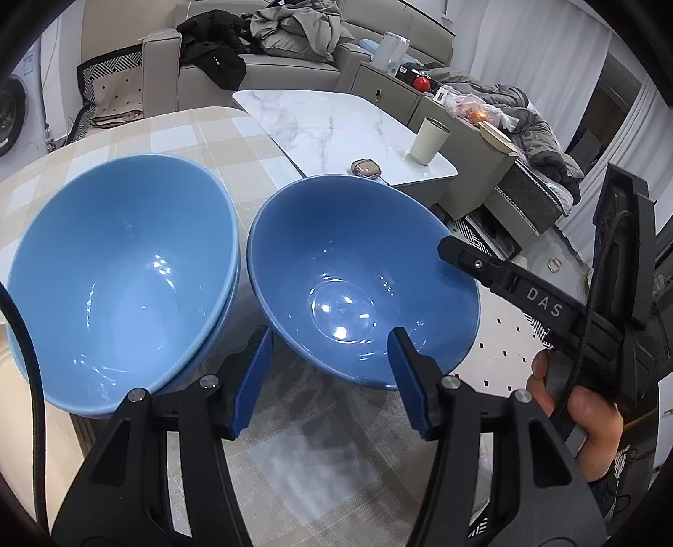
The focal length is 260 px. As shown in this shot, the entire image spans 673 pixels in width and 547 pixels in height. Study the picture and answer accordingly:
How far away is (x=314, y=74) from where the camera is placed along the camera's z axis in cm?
158.9

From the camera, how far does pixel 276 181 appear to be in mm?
397

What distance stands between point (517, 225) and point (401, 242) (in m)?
1.954

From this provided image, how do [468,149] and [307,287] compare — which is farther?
[468,149]

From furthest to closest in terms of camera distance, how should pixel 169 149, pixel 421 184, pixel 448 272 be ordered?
pixel 421 184, pixel 169 149, pixel 448 272

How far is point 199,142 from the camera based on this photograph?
397mm

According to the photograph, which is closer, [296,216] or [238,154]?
[296,216]

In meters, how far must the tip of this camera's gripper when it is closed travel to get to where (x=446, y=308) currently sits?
0.147

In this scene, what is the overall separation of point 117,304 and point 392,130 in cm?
117.0

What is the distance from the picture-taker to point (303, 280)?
0.828 ft

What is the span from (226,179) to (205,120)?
0.766ft

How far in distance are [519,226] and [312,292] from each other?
204.2 centimetres

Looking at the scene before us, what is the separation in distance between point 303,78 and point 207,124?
161.4 centimetres

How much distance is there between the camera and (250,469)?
177 mm

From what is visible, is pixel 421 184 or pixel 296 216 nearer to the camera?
pixel 296 216

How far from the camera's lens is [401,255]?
0.268 metres

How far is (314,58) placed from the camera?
163.5 centimetres

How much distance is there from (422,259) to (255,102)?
2.977 feet

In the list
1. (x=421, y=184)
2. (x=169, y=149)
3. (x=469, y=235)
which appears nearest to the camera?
(x=169, y=149)

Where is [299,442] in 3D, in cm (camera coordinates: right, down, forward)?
(-2.8, 17.0, 20.7)

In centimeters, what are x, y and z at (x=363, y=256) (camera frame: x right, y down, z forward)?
(3.8, -1.3, 27.9)

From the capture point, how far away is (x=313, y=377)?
25.1 cm

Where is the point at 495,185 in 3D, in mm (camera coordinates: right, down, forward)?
(1238, -611, 1530)

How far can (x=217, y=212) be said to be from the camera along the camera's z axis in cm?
18.7

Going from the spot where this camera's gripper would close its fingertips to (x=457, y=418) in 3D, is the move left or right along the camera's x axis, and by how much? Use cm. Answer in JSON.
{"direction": "right", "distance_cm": 4.0}

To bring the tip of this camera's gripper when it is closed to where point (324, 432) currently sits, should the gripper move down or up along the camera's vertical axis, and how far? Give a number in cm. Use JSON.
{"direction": "down", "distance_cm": 13.1}

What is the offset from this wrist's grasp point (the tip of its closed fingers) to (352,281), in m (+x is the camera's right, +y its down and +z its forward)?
(0.026, -0.020, 0.144)
